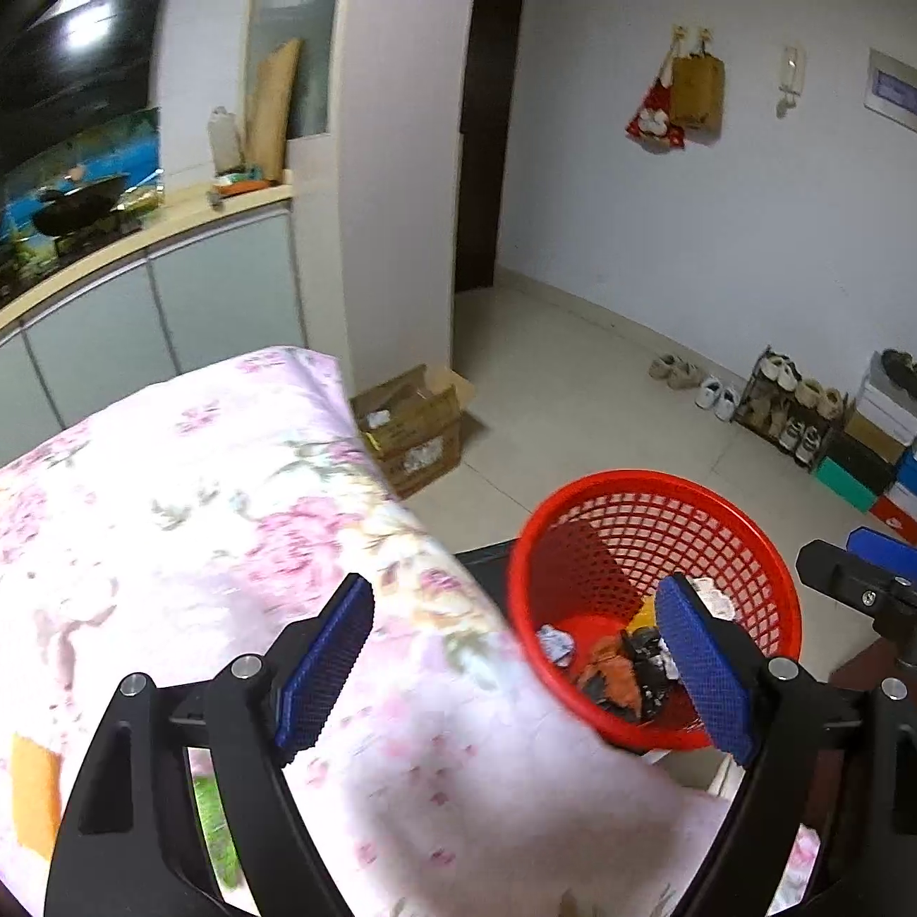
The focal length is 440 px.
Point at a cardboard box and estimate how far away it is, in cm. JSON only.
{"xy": [408, 418], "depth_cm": 100.4}
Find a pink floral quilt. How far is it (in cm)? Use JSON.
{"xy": [208, 511], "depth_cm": 23.3}
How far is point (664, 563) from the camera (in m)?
0.362
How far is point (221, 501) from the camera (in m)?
0.240
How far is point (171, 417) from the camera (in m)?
0.293
